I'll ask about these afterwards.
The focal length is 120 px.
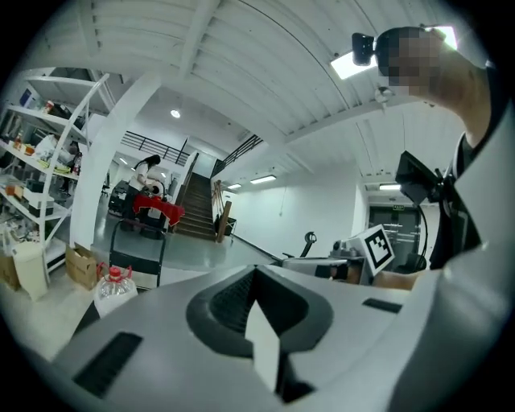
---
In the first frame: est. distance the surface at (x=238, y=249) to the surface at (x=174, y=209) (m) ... 1.98
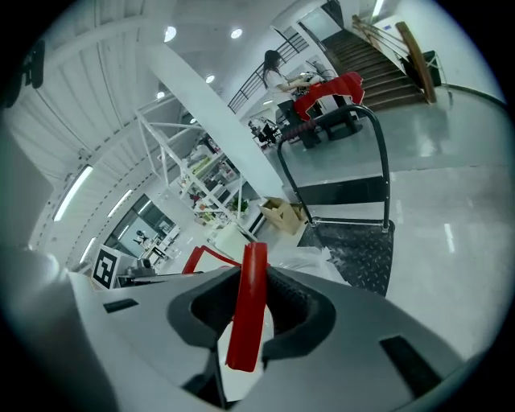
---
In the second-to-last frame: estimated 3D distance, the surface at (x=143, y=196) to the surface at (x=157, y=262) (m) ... 1.46
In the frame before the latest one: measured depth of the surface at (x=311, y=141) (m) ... 2.04
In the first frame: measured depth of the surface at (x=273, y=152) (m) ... 2.42
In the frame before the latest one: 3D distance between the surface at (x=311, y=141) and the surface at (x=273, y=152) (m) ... 0.79
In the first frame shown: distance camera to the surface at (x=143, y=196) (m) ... 1.65
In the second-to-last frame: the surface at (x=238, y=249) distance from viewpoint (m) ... 3.25
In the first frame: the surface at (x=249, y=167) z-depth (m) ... 3.48
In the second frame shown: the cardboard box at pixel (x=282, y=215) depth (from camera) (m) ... 1.05
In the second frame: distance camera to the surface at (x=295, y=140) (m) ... 2.71
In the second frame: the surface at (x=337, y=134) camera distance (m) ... 1.51
